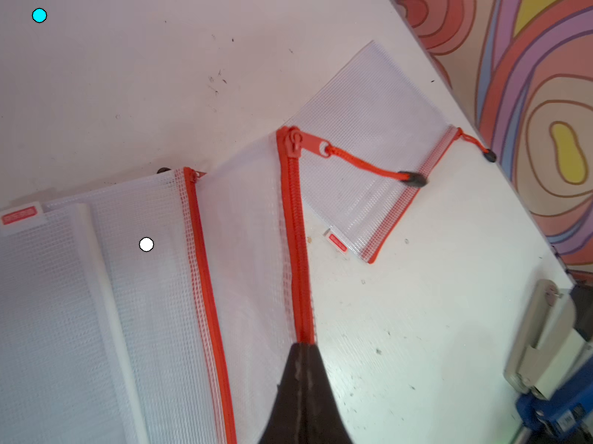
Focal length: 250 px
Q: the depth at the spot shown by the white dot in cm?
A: 23.2
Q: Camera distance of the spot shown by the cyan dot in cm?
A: 24.6
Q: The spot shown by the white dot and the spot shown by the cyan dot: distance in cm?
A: 24.0
